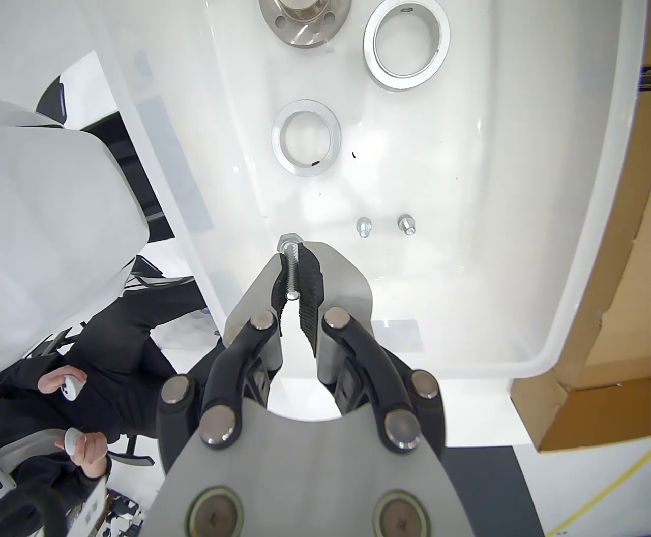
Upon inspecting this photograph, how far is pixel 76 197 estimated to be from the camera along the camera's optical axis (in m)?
0.216

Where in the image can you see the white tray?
(585,254)

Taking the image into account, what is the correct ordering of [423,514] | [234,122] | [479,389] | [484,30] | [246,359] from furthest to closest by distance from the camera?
[479,389] → [234,122] → [484,30] → [246,359] → [423,514]

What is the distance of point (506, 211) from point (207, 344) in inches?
60.94

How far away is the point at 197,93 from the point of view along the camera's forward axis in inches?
6.82

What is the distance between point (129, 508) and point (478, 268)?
6.181m

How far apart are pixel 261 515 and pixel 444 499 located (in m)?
0.037

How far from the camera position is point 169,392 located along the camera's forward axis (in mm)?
68

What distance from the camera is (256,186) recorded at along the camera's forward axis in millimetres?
204

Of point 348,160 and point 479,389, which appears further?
point 479,389

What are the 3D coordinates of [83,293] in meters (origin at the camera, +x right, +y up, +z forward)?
(-0.226, -0.034, 0.233)

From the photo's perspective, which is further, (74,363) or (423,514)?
(74,363)

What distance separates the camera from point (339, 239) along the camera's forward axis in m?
0.216

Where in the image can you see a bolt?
(289, 274)

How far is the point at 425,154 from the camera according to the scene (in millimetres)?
172

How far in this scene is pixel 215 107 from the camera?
0.178 metres

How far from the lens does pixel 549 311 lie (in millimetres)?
123

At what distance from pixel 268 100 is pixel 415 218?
0.141 m

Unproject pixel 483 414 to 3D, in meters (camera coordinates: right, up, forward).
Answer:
(0.223, -0.204, 0.302)
